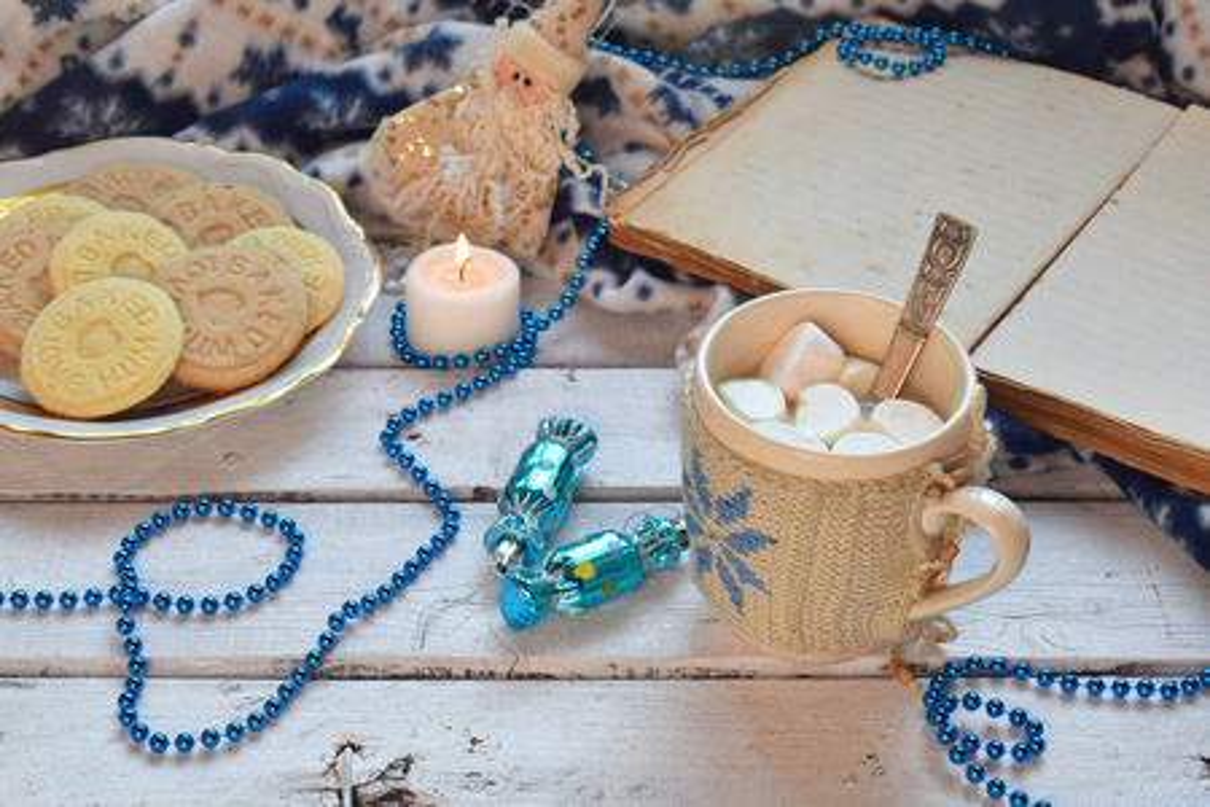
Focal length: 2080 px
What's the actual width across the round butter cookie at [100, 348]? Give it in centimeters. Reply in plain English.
Maybe 5.6 centimeters.
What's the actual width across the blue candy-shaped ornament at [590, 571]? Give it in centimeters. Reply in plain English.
Maybe 2.0 centimeters.
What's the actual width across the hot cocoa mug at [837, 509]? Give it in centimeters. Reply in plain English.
Maybe 9.2 centimeters.
